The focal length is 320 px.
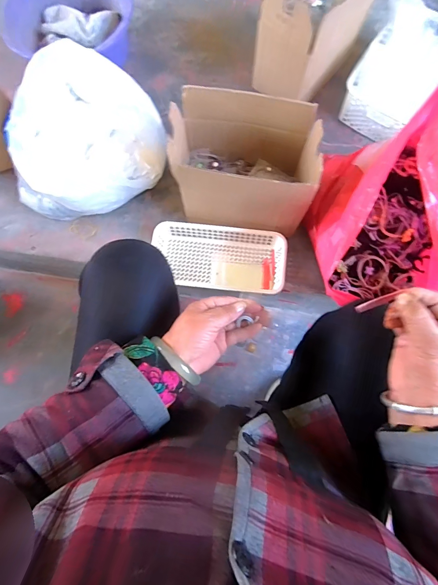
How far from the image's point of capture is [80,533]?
0.653 ft

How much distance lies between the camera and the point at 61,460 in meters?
0.299

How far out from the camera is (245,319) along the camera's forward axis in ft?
1.354

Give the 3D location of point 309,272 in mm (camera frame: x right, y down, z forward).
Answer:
(197, -43, 704)

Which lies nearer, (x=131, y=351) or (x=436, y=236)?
(x=131, y=351)

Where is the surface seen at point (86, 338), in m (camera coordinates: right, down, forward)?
(-0.169, 0.059, 0.412)

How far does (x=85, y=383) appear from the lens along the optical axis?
339 mm

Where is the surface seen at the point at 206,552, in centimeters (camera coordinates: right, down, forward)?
(-0.7, 15.2, 18.9)

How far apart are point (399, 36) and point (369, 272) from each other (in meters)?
0.544

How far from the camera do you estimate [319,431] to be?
0.396 m

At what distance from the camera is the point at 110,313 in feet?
1.388

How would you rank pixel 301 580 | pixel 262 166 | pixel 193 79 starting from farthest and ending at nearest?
1. pixel 193 79
2. pixel 262 166
3. pixel 301 580

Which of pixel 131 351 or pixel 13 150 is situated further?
pixel 13 150

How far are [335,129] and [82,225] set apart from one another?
647 millimetres

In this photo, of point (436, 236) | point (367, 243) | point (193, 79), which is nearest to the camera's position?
point (436, 236)

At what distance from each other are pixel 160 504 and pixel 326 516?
120 millimetres

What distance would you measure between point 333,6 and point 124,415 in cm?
75.9

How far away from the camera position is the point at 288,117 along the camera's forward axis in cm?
54.8

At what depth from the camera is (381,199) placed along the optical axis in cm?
58.1

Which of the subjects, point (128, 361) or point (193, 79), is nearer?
point (128, 361)

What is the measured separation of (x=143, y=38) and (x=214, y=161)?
18.20 inches

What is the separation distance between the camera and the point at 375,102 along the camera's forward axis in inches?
27.61

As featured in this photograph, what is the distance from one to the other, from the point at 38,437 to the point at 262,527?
21.8cm
